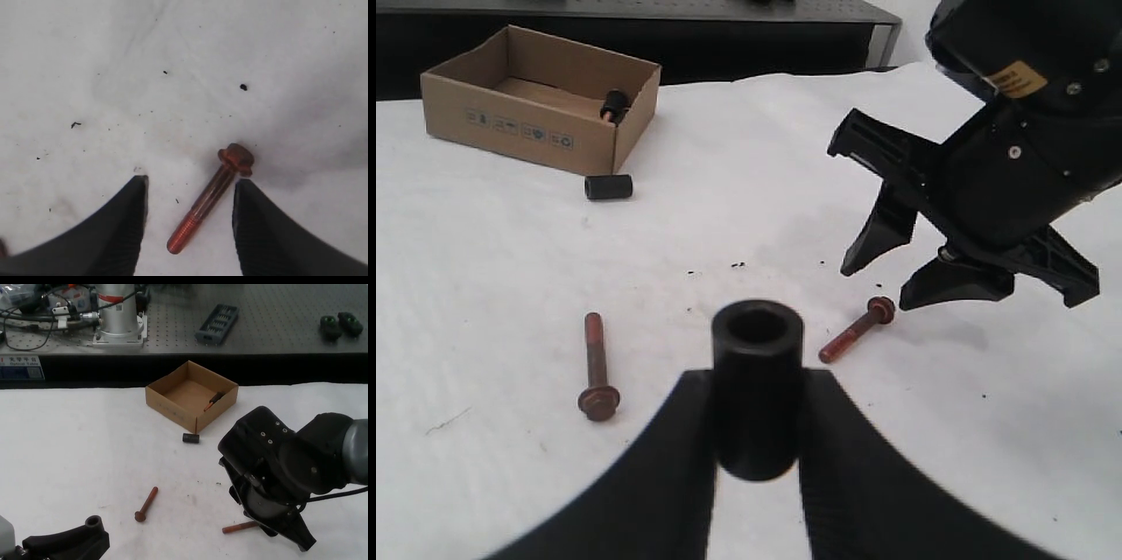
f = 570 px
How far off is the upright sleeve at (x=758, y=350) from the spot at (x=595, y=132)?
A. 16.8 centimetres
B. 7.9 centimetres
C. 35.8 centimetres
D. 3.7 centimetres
C. 35.8 centimetres
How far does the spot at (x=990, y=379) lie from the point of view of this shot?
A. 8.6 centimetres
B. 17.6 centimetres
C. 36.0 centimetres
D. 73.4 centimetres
C. 36.0 centimetres
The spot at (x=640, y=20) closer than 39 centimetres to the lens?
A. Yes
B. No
B. No
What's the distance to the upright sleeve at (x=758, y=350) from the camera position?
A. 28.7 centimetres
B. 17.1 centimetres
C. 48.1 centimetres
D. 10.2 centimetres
D. 10.2 centimetres
